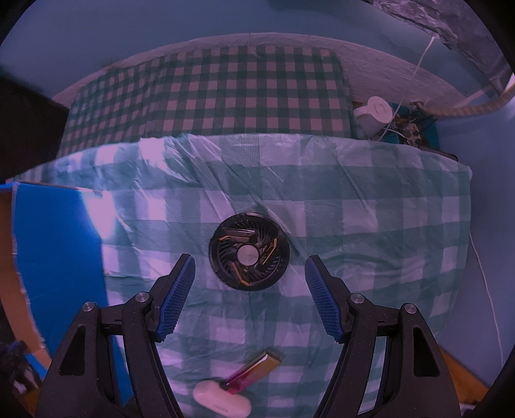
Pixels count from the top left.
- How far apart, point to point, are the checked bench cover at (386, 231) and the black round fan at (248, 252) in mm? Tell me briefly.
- 129 mm or so.
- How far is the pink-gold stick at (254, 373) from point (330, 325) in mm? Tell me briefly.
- About 145 mm, straight-line.
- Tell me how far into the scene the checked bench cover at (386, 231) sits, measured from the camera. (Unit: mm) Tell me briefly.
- Close to 152 mm.
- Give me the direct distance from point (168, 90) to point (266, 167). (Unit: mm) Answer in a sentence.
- It's about 561 mm.
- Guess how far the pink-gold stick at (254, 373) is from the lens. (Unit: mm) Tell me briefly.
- Estimated at 150 mm.
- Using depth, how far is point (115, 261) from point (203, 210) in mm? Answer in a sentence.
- My estimate is 120 mm.
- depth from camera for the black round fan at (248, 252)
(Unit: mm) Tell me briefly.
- Roughly 135 mm.
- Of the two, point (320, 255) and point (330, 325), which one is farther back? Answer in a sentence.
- Point (320, 255), it's more distant.
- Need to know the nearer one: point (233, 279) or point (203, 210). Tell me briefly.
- Point (233, 279), it seems.
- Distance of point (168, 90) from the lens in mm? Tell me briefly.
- Roughly 515 mm from the viewpoint.
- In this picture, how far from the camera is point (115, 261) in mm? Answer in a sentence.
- It's 174 mm away.
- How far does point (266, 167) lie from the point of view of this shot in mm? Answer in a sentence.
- Point (266, 167) sits about 163 mm away.
